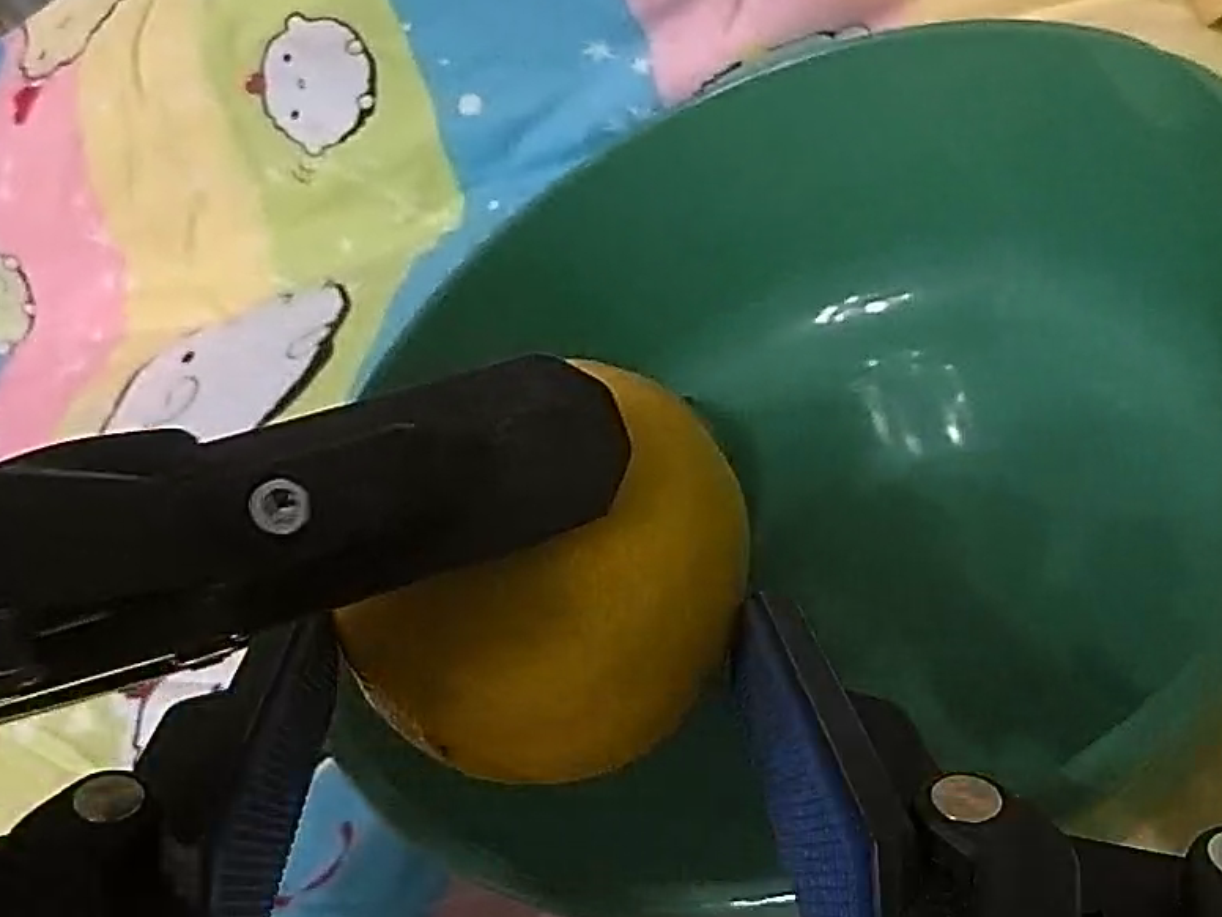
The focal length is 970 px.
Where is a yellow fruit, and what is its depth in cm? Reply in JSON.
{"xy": [544, 665], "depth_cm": 10.0}
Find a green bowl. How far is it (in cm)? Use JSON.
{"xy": [1008, 311], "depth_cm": 22.5}
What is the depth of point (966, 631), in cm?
18.3
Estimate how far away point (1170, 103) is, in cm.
15.9
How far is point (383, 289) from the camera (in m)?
0.450
